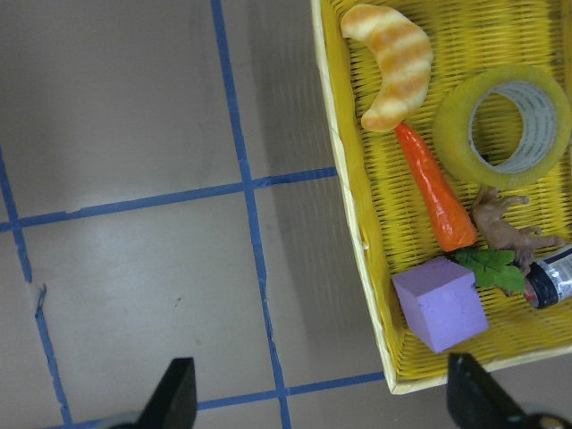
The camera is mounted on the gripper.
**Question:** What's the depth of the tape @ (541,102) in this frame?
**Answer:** About 0.377 m

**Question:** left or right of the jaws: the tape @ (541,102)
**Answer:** Right

